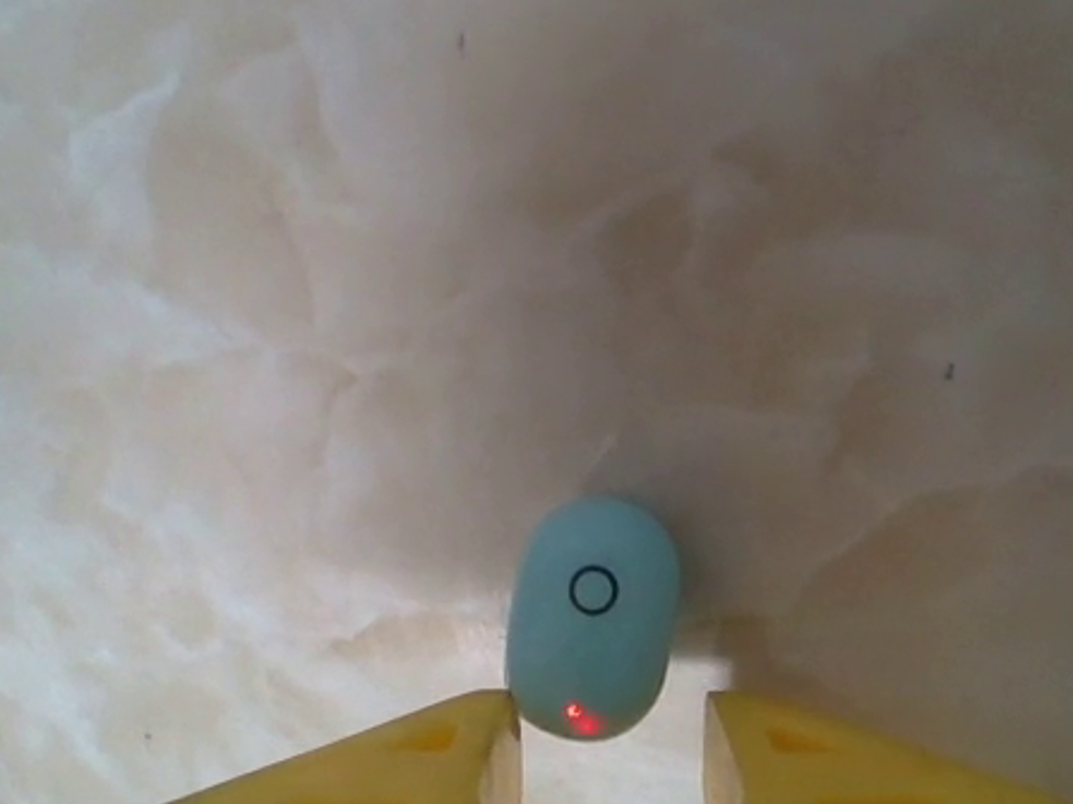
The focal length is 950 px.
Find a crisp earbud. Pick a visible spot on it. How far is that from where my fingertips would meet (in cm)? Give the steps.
Where the fingertips would meet: pixel (614, 736), depth ≈ 9.3 cm
Crisp earbud: pixel (594, 622), depth ≈ 8.4 cm
Forward = object depth − fingertip depth = 8.4 − 9.3 = -0.9 cm
Right of the fingertips ≈ -0.2 cm
Down from the fingertips ≈ -1.4 cm
Distance = √(forward² + right² + down²) = √((-0.9)² + (-0.2)² + (-1.4)²) = 1.7 cm
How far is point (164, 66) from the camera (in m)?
0.096
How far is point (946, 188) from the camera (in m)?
0.069
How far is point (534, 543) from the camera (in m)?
0.091
